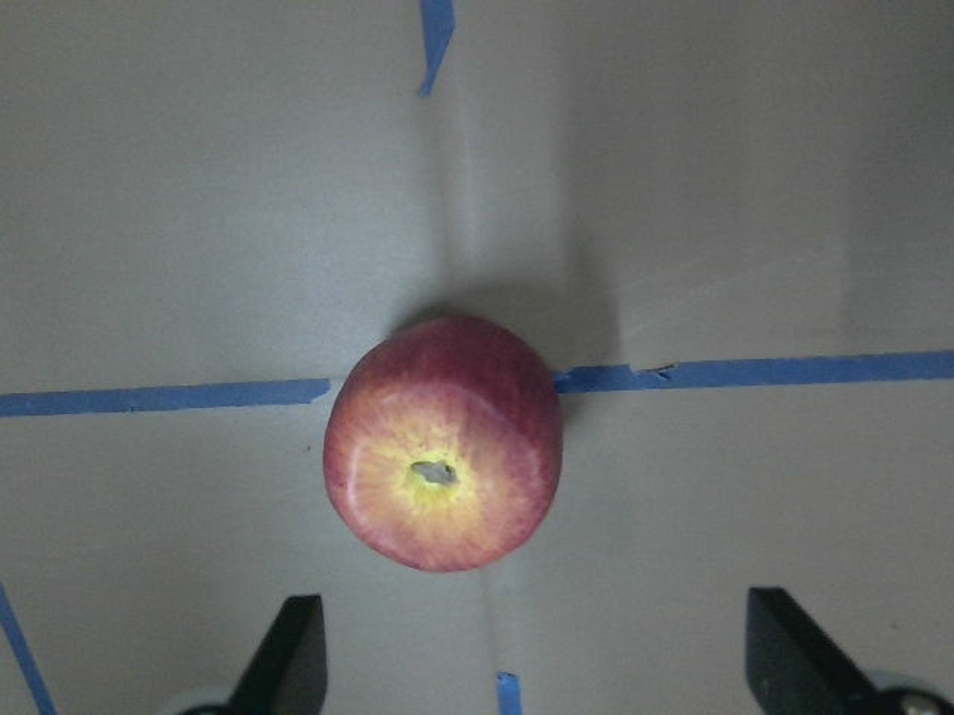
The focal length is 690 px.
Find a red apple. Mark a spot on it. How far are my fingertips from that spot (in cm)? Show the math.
Where the fingertips would meet: at (531, 607), depth ≈ 16.0 cm
Red apple: at (444, 432), depth ≈ 18.2 cm
Forward = object depth − fingertip depth = 18.2 − 16.0 = 2.2 cm
Right of the fingertips ≈ -2.1 cm
Down from the fingertips ≈ -3.8 cm
Distance = √(forward² + right² + down²) = √(2.2² + (-2.1)² + (-3.8)²) = 4.9 cm
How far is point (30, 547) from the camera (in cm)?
30.1
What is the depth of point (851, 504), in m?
0.242
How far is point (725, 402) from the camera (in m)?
0.234
